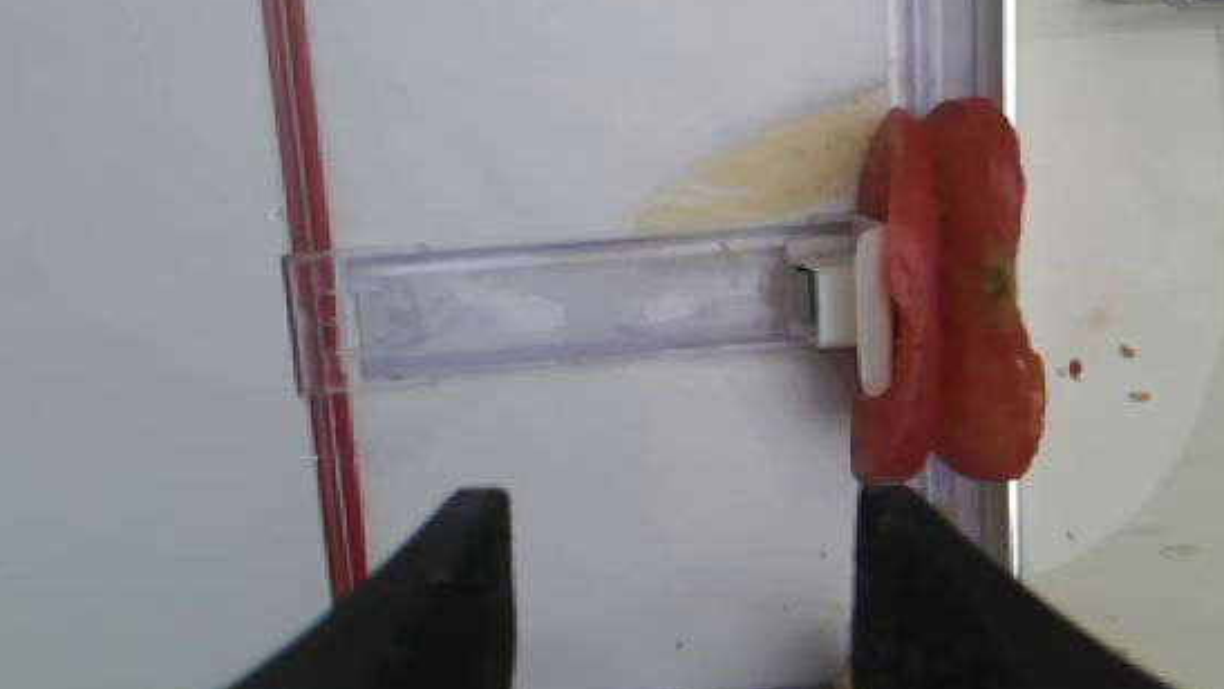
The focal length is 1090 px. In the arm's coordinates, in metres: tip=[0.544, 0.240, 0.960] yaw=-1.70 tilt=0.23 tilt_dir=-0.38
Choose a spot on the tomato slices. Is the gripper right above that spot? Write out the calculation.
Tomato slices: at (954, 325)
Spot straight below the gripper: (636, 313)
Error right in the picture ~ 0.072 m
Error up in the picture ~ 0.004 m
Picture right, in the arm's axes = (cos(yaw), sin(yaw)) = (cos(-1.70), sin(-1.70)) = (-0.129, -0.992)
Picture up, in the arm's axes = (-sin(yaw), cos(yaw)) = (0.992, -0.129)
Move = error right * picture right + error up * picture up = 0.072 * (-0.129, -0.992) + 0.004 * (0.992, -0.129) = (-0.005, -0.072) m
Goal = tip + move = (0.544, 0.240) + (-0.005, -0.072) = (0.539, 0.168) m
Length of the move = sqrt((-0.005)**2 + (-0.072)**2) = 0.072 m
Lined up (within 0.02 m)? 0.072 >= 0.02, so no
